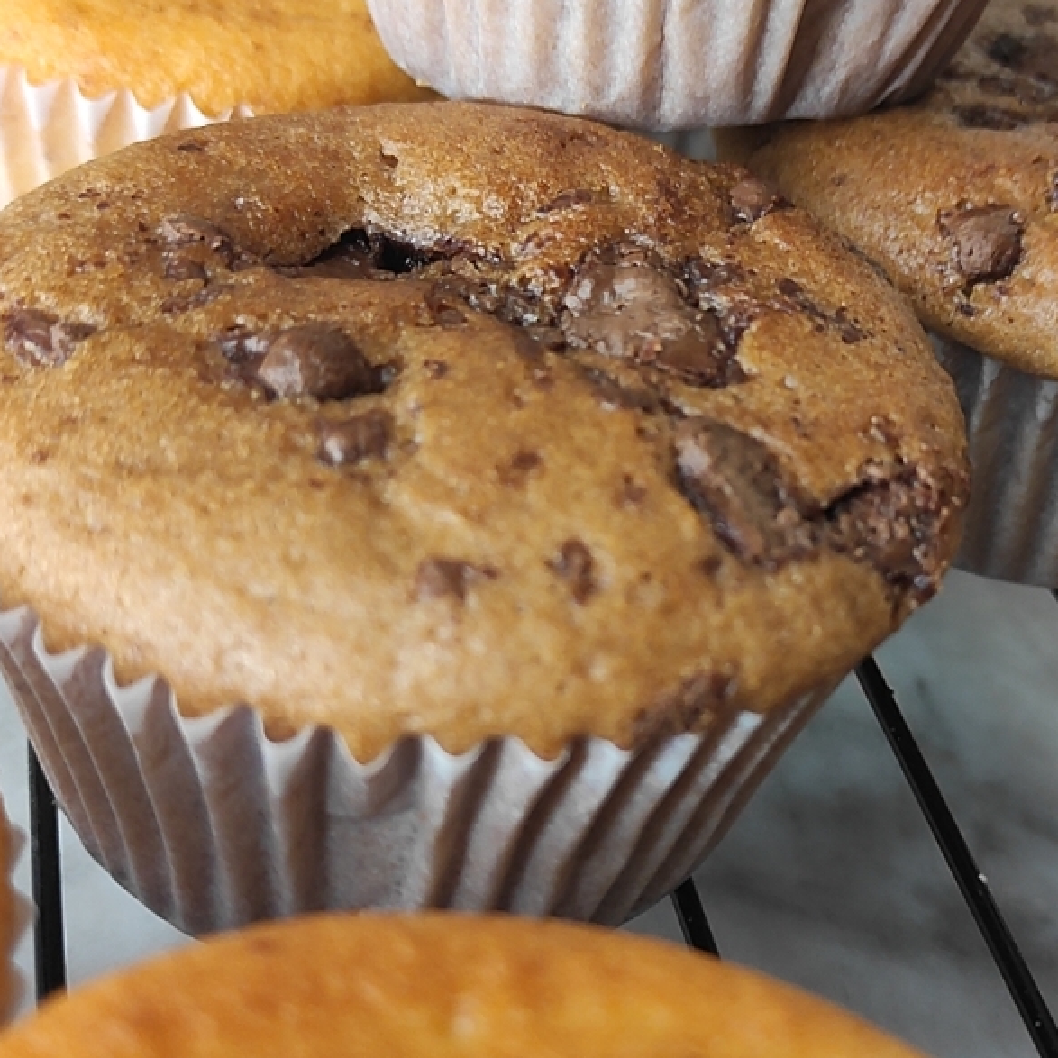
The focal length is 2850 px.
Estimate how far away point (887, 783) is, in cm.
26.1
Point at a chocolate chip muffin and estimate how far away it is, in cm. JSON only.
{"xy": [433, 480], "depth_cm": 19.6}
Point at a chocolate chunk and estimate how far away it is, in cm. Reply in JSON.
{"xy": [642, 316], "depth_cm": 21.4}
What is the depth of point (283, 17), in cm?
25.8
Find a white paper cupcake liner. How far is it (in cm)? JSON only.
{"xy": [345, 815], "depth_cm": 20.1}
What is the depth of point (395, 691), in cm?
18.8
